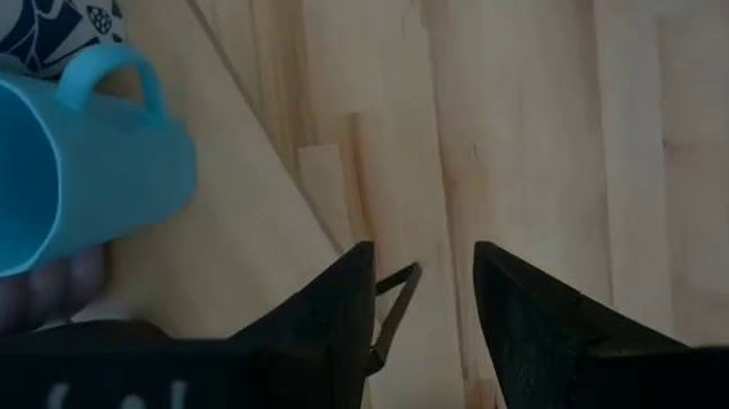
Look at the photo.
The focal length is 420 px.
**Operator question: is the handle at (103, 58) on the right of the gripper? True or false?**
false

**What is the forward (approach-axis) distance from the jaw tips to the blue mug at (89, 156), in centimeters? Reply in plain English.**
The fingertips would draw even with the blue mug at (89, 156) after a forward move of 7.3 centimeters.

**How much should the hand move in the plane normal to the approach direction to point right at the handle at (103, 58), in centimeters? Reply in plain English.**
To line the gripper up with the handle at (103, 58) in its own frame, it should move 13.2 centimeters to the left and 4.9 centimeters up.

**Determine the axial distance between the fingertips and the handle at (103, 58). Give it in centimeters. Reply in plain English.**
The forward distance from the fingertips along the gripper's pointing direction to the handle at (103, 58) is 8.4 centimeters.

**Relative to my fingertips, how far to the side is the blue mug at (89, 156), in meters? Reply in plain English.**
Measured sideways from the fingers, the position of the blue mug at (89, 156) is 0.140 meters to the left.

